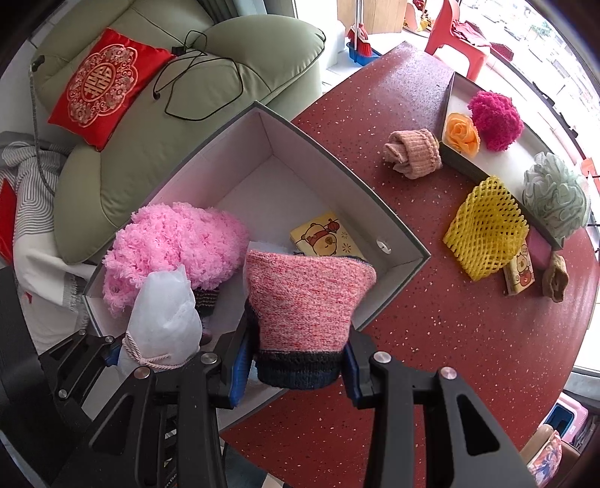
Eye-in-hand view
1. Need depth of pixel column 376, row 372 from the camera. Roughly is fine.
0.07m
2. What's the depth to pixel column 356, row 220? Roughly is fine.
0.23m
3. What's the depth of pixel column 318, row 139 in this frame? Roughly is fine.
0.28m
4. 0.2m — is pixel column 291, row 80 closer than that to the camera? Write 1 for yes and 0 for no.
0
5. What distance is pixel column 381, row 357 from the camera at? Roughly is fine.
0.08m
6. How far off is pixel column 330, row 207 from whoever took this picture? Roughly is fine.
0.26m
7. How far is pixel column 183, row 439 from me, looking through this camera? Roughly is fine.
0.04m
